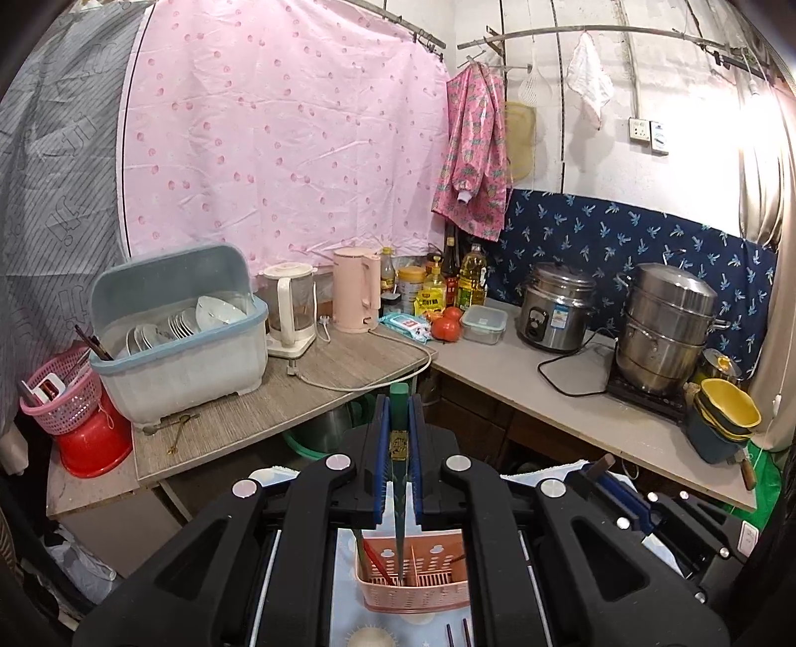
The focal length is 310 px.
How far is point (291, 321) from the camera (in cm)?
74.9
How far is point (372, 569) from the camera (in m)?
0.28
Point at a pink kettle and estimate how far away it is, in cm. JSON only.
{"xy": [357, 266], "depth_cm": 85.9}
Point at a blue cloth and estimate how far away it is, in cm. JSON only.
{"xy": [603, 239], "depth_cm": 91.1}
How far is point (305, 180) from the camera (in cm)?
79.8
